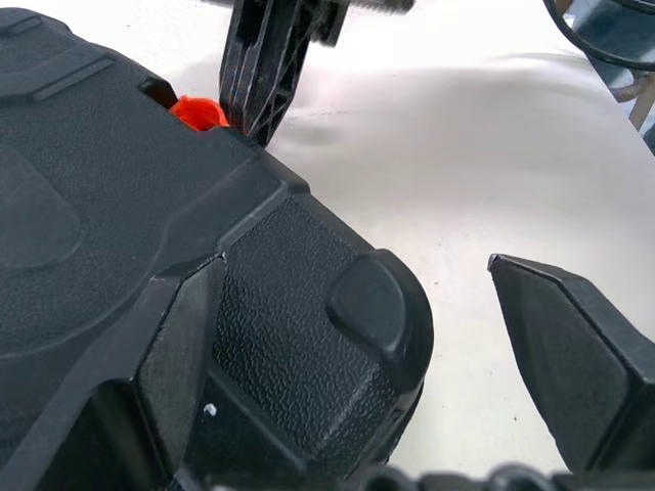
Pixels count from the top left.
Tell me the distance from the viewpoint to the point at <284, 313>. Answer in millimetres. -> Approx. 108 mm
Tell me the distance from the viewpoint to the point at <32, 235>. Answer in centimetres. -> Approx. 11.3 cm
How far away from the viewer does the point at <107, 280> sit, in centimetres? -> Approx. 10.8 cm
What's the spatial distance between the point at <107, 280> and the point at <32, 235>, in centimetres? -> Approx. 2.8 cm
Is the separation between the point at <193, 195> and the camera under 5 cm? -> No
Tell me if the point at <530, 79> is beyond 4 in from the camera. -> Yes
